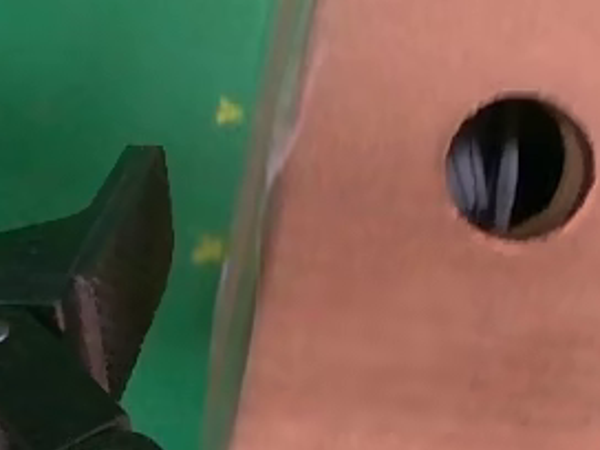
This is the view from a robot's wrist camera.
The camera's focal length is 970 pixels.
- At what distance from the camera does pixel (40,129) appear in cm? Number only.
= 38.4
- how far pixel (40,129) from pixel (144,5)
Report lengths in cm. Number only.
= 6.2
- What's the depth of pixel (144,91) in this frame in cm? Number only.
= 37.9
- Give the depth of pixel (144,5) relative to the camera. Report lengths in cm. Number only.
= 37.3
- quick q: pixel (31,323) under 5 cm from the cam? (yes/no)
= no
- depth of pixel (3,312)
Report lengths in cm. Number only.
= 11.1
